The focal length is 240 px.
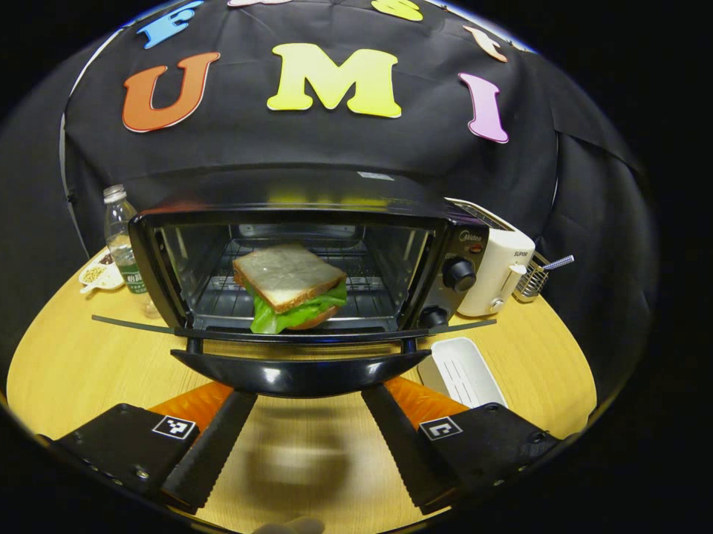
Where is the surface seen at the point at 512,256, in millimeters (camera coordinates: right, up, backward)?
(220, 17, -280)

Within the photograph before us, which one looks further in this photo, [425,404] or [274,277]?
[274,277]

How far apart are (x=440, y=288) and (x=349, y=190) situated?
0.461ft

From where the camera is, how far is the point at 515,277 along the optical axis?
29.8 cm

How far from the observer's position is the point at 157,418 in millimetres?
48

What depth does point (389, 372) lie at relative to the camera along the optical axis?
0.104 metres

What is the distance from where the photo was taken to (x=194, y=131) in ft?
1.265

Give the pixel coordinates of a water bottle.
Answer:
(122, 237)

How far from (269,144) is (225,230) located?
0.291 m

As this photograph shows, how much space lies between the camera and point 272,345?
0.830 ft

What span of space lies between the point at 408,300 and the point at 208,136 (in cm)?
58.6

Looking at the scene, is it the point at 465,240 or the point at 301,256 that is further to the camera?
the point at 301,256

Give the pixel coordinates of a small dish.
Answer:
(97, 277)

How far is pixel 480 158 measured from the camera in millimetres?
578

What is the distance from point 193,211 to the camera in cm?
14.0

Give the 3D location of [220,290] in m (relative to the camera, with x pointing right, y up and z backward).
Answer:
(-0.169, -0.033, -0.259)

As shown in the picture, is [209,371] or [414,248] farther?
[414,248]

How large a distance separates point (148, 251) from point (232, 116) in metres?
0.479

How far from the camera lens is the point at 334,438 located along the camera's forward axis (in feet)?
0.566

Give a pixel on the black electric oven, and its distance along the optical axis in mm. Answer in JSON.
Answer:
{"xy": [295, 203], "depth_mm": 167}
